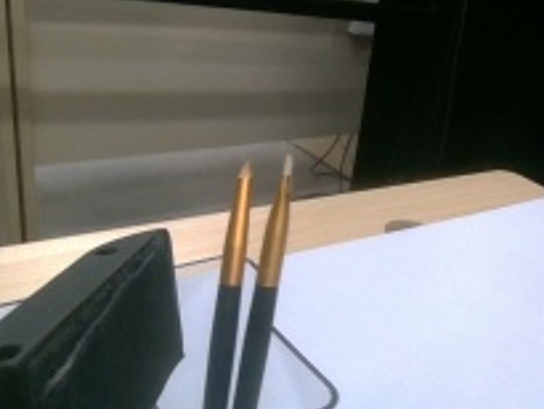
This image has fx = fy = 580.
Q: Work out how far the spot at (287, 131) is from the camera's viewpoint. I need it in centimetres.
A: The depth is 182.1 centimetres.
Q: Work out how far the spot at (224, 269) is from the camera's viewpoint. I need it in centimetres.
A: The depth is 19.0 centimetres.
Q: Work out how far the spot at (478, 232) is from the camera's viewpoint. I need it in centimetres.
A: The depth is 46.7 centimetres.
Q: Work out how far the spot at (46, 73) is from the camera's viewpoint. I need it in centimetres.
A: The depth is 137.3 centimetres.
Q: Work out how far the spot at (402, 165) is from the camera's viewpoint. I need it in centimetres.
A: The depth is 153.9 centimetres.
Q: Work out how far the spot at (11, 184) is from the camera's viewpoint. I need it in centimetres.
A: The depth is 142.9 centimetres.
